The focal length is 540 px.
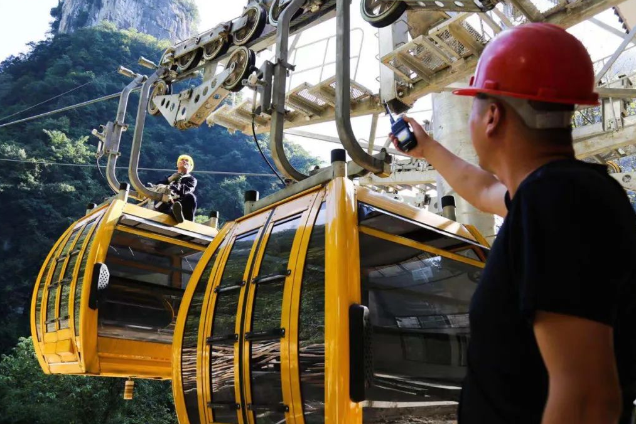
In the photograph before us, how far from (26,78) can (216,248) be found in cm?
4656

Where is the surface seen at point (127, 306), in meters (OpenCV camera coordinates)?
(-1.73, 0.86, 4.90)

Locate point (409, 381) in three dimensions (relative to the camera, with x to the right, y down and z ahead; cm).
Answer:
(47, 87, 275)

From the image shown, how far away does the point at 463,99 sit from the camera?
6131 mm

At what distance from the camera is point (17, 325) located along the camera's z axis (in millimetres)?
27153

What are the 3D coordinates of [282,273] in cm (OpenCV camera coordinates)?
(-16, 29, 252)

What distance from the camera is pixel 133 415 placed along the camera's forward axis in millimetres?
17102

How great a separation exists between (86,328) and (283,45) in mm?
2798

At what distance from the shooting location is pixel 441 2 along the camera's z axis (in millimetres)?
2864

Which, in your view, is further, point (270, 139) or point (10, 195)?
point (10, 195)

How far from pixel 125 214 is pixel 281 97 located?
2289 millimetres

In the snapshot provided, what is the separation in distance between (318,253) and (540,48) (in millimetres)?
1634

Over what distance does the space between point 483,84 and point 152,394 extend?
19.2m

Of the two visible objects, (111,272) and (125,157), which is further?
(125,157)

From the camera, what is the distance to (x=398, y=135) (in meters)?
1.65

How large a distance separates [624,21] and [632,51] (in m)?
1.09

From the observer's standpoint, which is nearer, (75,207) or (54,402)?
(54,402)

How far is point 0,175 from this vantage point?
1262 inches

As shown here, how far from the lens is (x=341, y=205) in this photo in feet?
8.15

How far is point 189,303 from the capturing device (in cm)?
315

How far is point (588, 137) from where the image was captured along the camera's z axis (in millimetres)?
7202

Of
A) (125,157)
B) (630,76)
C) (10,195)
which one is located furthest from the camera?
(125,157)

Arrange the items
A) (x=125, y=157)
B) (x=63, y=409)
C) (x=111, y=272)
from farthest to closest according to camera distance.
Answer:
(x=125, y=157), (x=63, y=409), (x=111, y=272)
